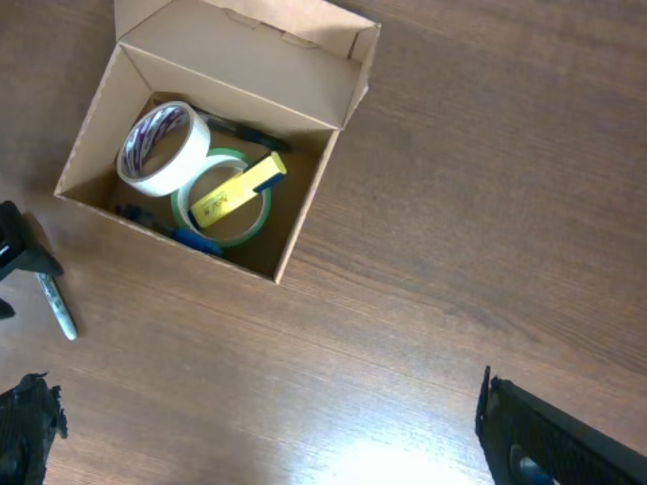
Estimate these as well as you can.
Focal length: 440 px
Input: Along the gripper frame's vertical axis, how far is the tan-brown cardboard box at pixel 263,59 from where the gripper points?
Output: 5.7 centimeters up
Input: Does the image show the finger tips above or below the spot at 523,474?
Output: Above
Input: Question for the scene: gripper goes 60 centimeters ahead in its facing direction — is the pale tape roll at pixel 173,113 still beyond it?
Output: No
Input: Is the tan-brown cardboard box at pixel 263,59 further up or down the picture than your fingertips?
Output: Up
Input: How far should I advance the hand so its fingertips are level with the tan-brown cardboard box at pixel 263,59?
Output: 35.1 centimeters
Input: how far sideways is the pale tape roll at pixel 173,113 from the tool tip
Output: 9.5 centimeters left
